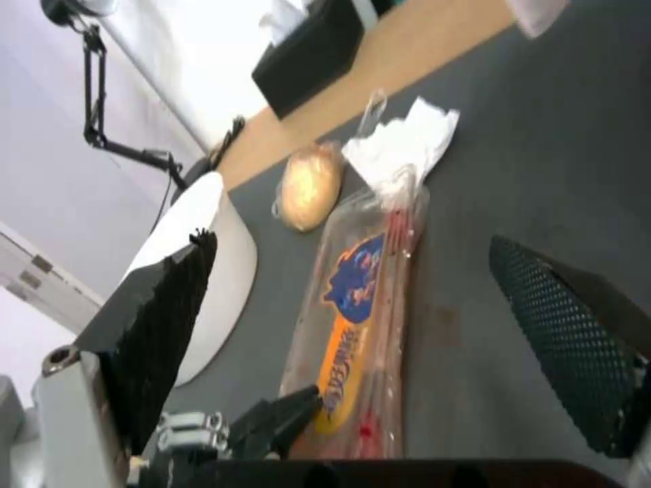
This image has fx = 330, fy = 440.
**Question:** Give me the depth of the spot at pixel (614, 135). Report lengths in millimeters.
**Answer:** Roughly 235 millimeters

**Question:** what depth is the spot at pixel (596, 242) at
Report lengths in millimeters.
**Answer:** Roughly 206 millimeters

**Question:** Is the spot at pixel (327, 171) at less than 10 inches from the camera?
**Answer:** No

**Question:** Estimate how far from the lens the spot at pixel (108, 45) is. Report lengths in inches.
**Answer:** Roughly 35.6 inches

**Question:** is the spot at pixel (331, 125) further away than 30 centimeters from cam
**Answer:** Yes

